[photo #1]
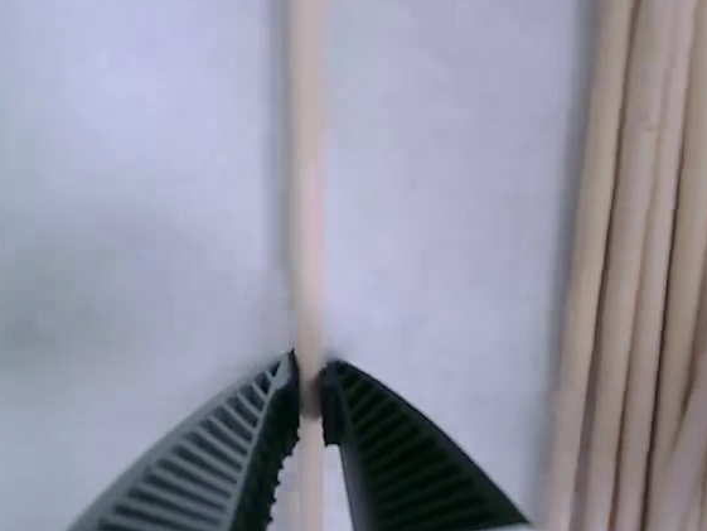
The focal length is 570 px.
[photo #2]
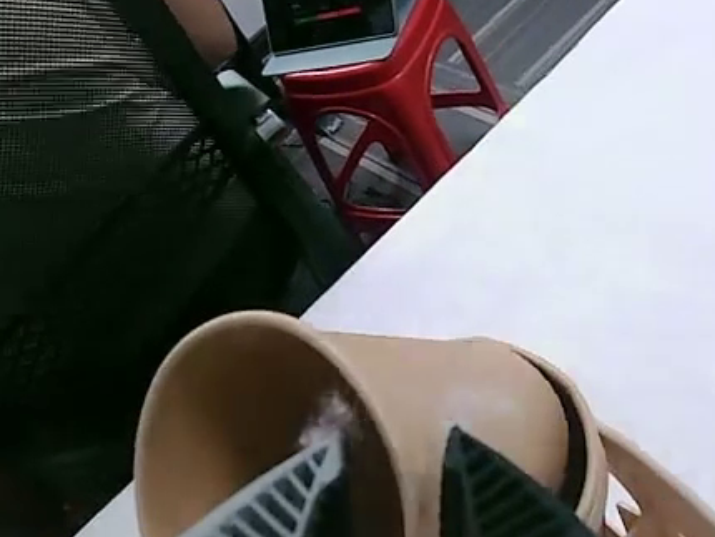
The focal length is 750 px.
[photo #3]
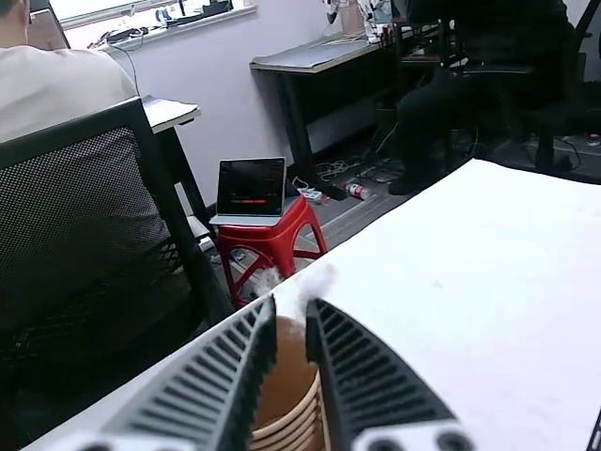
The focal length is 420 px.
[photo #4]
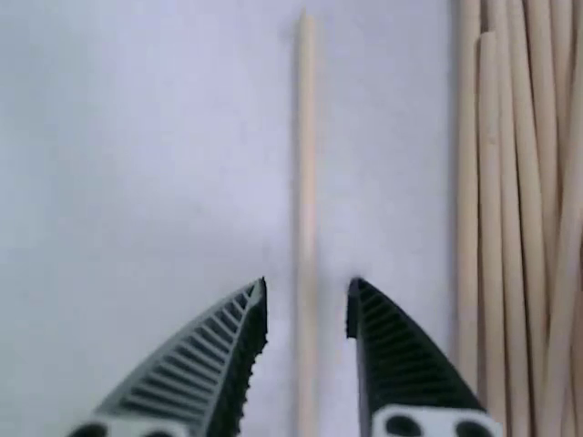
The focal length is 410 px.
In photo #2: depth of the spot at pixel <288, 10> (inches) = 51.2
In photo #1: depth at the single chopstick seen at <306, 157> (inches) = 4.7
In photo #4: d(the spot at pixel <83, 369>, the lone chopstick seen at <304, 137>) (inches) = 4.7
